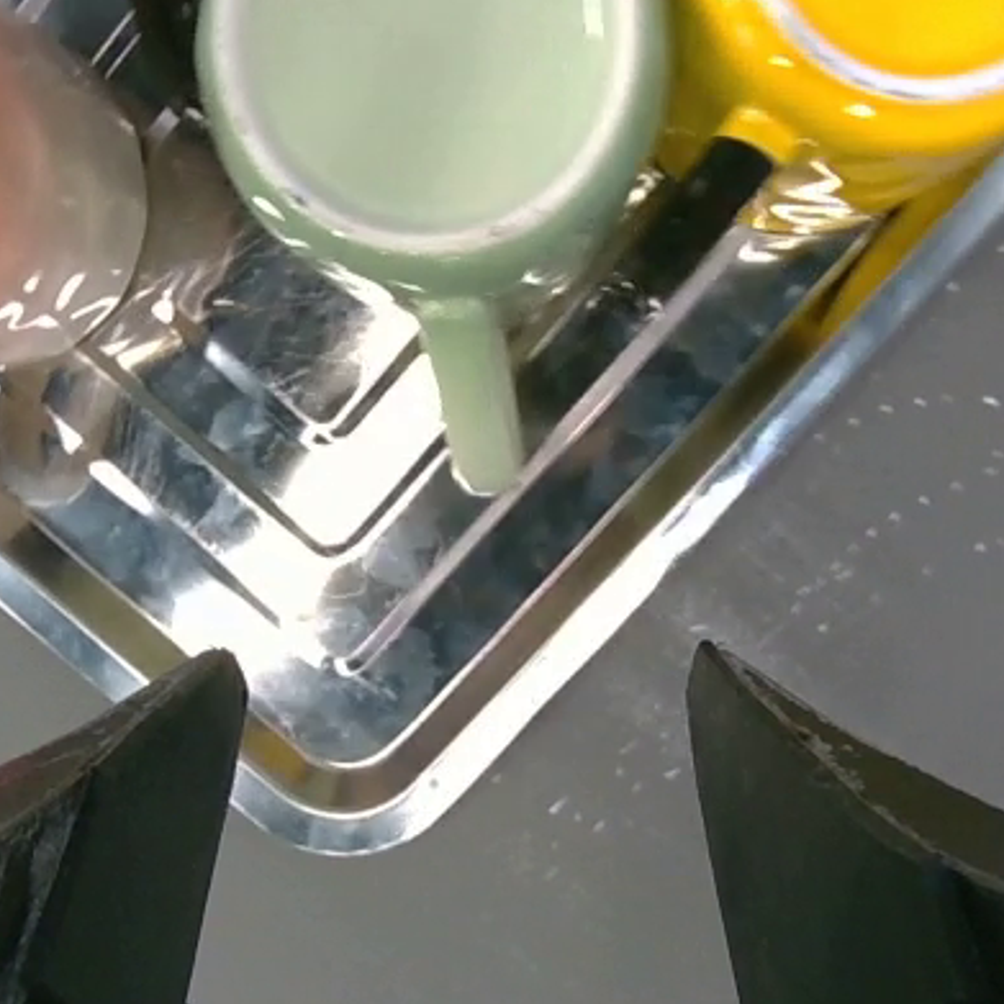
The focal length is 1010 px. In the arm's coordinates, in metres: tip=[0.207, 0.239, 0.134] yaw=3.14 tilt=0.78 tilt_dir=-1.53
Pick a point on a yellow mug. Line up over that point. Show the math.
Yellow mug: pixel (864, 44)
Going straight down, the gripper lands at: (492, 569)
Gap right in the image: about 0.064 m
Gap up in the image: about 0.100 m
Image right, in the arm's axes = (cos(yaw), sin(yaw)) = (cos(3.14), sin(3.14)) = (-1.000, 0.002)
Image up, in the arm's axes = (-sin(yaw), cos(yaw)) = (-0.002, -1.000)
Move = gap right * image right + gap up * image up = 0.064 * (-1.000, 0.002) + 0.100 * (-0.002, -1.000) = (-0.064, -0.100) m
New position = tip + move = (0.207, 0.239) + (-0.064, -0.100) = (0.143, 0.139) m
Length of the move = sqrt((-0.064)^2 + (-0.100)^2) = 0.119 m
Lined up to begin with (within 0.02 m)? 0.119 >= 0.02, so no
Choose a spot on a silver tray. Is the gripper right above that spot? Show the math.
Silver tray: pixel (224, 481)
Going straight down, the gripper lands at: (492, 569)
Gap right in the image: about -0.072 m
Gap up in the image: about 0.023 m
Image right, in the arm's axes = (cos(yaw), sin(yaw)) = (cos(3.14), sin(3.14)) = (-1.000, 0.002)
Image up, in the arm's axes = (-sin(yaw), cos(yaw)) = (-0.002, -1.000)
Move = gap right * image right + gap up * image up = -0.072 * (-1.000, 0.002) + 0.023 * (-0.002, -1.000) = (0.072, -0.023) m
New position = tip + move = (0.207, 0.239) + (0.072, -0.023) = (0.279, 0.216) m
Length of the move = sqrt(0.072^2 + (-0.023)^2) = 0.076 m
Lined up (within 0.02 m)? 0.076 >= 0.02, so no
